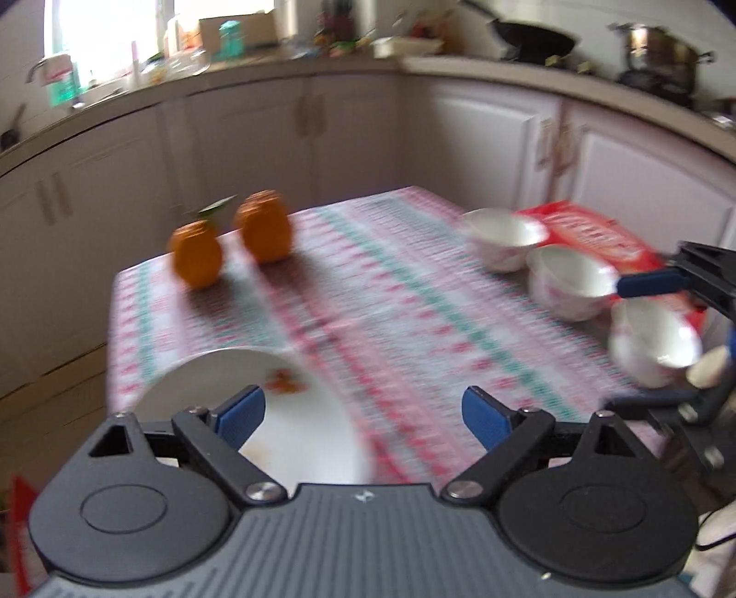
What distance separates the red box at x=594, y=235 from the surface at x=232, y=253?
Answer:
Around 64.9 centimeters.
Estimate depth: the red box at x=594, y=235.
Answer:
Estimated at 55.0 centimeters.
How far is the surface at x=571, y=136 beyond the surface at x=531, y=434 as seen from the camera?
Answer:
The surface at x=571, y=136 is 60.2 centimeters farther back.
